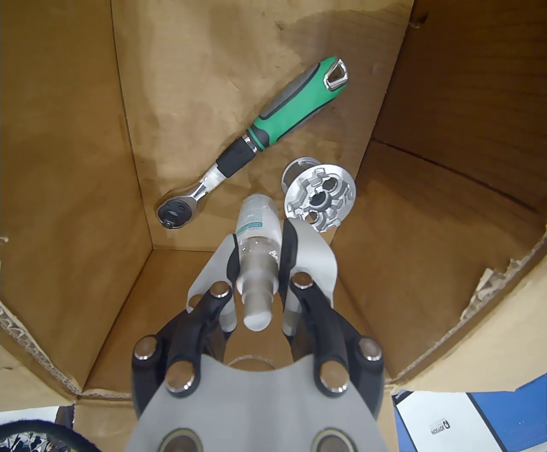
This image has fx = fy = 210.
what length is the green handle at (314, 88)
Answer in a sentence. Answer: Along its longest axis, the green handle at (314, 88) measures 3.5 in.
